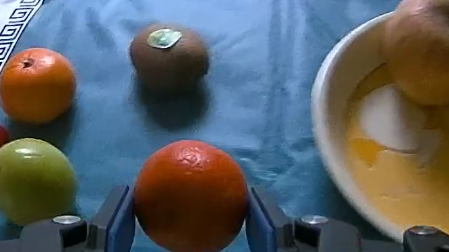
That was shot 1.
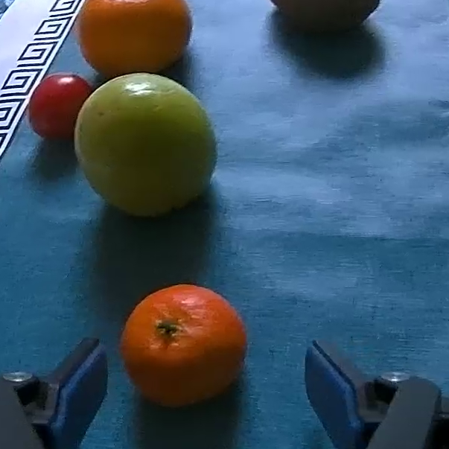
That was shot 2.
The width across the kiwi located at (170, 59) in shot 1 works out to 0.06 meters.
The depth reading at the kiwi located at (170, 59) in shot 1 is 0.34 meters.
